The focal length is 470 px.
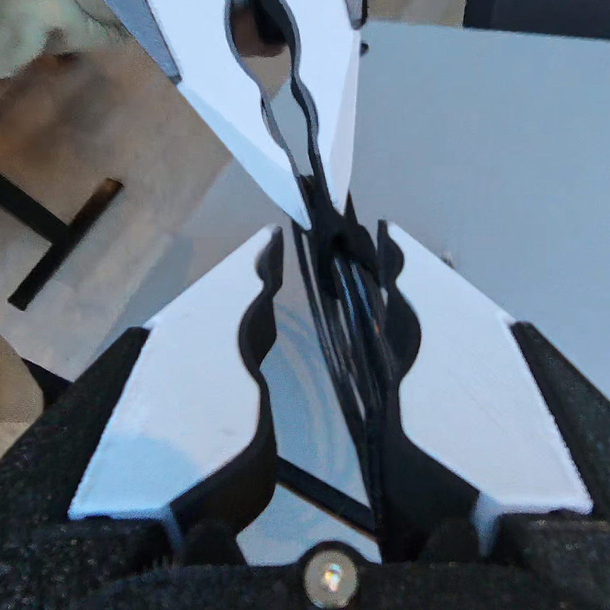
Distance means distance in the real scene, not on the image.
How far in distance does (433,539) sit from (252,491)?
0.029 meters

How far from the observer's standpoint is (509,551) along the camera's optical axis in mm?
62

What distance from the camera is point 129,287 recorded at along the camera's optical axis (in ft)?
5.276

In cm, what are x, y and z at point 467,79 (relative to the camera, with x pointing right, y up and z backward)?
(20.8, 28.6, -56.4)

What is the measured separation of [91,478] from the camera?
0.230ft

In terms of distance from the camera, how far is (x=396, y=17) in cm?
182.5

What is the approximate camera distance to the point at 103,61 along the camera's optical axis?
7.597 ft

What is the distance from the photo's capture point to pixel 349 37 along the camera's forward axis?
0.499 feet

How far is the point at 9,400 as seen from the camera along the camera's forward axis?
431 mm

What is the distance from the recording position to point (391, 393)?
0.079 m

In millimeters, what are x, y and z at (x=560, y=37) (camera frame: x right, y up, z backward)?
(321, 334, -546)

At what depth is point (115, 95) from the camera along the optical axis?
2149 millimetres

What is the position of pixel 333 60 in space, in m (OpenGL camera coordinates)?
(0.011, 0.082, -0.153)
